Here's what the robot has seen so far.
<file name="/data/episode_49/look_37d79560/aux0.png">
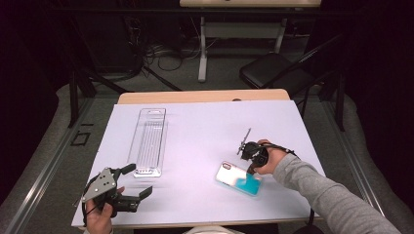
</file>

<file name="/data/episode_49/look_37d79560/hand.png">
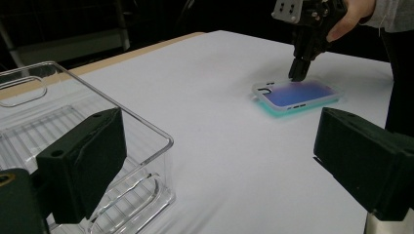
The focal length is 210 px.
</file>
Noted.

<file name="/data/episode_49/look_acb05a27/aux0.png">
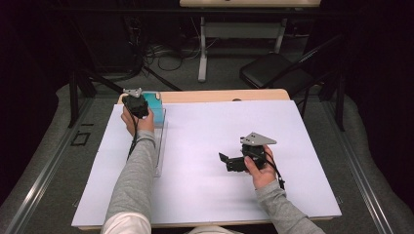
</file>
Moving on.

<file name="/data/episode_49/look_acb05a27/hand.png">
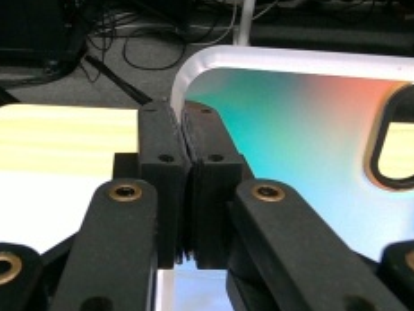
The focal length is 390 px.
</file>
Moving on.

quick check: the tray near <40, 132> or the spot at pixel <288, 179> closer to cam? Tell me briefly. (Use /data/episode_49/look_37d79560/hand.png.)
The spot at pixel <288, 179> is the nearer one.
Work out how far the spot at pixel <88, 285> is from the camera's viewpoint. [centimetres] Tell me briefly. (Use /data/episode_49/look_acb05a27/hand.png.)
Estimated at 5.3 cm.
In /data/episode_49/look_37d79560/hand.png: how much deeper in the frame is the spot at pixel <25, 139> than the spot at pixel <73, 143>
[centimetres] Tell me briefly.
20.4 cm more distance.
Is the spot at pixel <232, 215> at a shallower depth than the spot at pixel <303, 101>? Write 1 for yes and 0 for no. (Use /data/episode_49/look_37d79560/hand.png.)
1
